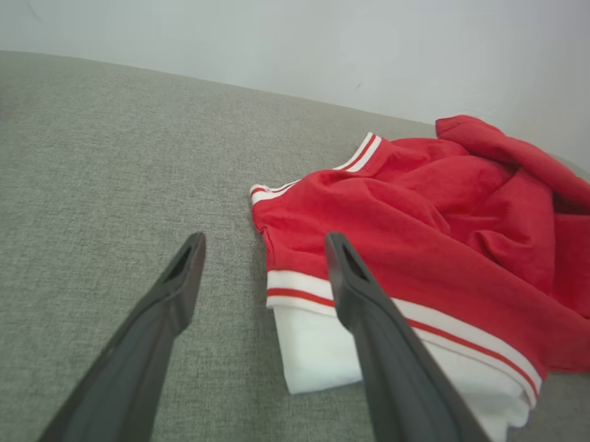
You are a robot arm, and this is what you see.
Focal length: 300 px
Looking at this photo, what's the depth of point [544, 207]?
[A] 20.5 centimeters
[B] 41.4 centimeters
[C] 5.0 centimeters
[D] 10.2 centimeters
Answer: A
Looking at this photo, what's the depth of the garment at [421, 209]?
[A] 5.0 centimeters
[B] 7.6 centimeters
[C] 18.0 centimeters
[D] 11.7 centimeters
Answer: C
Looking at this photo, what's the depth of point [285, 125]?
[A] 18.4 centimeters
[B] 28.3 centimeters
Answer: B
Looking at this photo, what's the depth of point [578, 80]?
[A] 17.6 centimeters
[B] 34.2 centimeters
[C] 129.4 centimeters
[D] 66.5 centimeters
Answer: D
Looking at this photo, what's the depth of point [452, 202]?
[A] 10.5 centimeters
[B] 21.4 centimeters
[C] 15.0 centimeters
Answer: B
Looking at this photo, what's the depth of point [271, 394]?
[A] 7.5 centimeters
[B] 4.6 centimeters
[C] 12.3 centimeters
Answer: C
